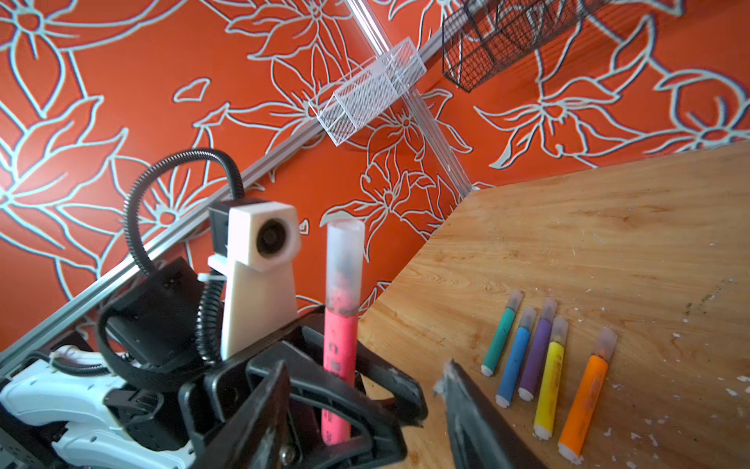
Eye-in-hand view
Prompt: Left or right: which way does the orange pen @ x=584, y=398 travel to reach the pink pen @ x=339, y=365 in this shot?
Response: Left.

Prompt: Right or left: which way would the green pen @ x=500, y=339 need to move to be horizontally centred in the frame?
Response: Left.

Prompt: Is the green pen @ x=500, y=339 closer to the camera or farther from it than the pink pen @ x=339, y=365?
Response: Farther.

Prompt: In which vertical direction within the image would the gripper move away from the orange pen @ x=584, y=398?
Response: Up.

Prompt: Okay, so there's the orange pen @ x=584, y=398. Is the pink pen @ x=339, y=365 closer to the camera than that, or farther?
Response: Closer.

